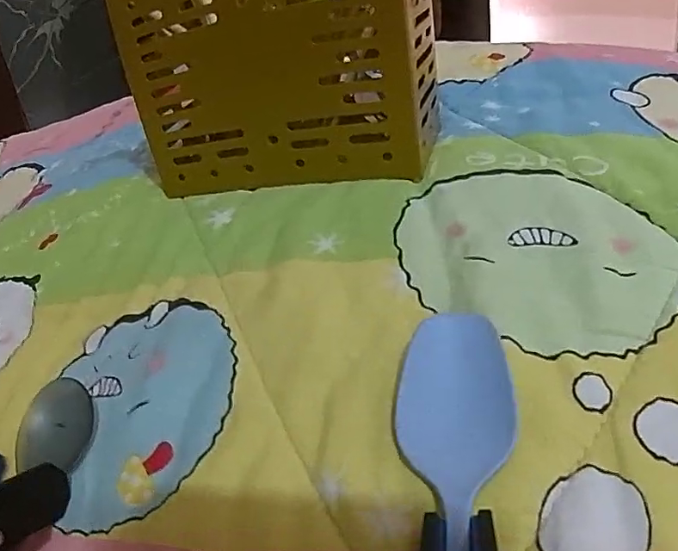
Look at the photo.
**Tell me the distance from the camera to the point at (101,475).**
The estimated depth of the point at (101,475) from the camera is 15.3cm.

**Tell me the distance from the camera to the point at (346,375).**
The estimated depth of the point at (346,375) from the camera is 16.1cm.

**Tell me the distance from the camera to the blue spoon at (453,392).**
The estimated depth of the blue spoon at (453,392) from the camera is 13.9cm.

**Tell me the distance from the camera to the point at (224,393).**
The estimated depth of the point at (224,393) from the camera is 16.7cm.

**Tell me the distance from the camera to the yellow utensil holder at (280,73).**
The estimated depth of the yellow utensil holder at (280,73) from the camera is 24.0cm.

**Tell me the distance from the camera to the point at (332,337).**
The estimated depth of the point at (332,337) from the camera is 17.4cm.

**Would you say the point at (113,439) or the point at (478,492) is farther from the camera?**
Of the point at (113,439) and the point at (478,492), the one sitting further away is the point at (113,439).

